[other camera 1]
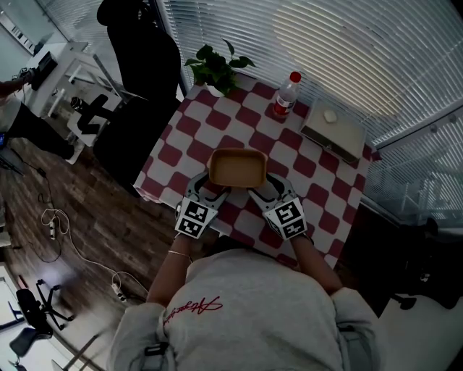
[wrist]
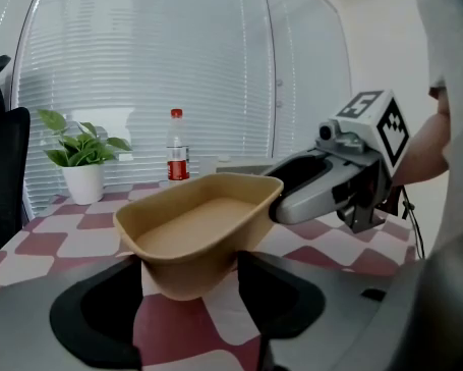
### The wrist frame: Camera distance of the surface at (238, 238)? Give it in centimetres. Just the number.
10.0

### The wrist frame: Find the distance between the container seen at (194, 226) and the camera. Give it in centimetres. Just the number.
13.5

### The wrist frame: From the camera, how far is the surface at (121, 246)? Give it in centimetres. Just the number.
16.4

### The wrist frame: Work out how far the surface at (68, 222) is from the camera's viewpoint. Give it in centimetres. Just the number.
17.6

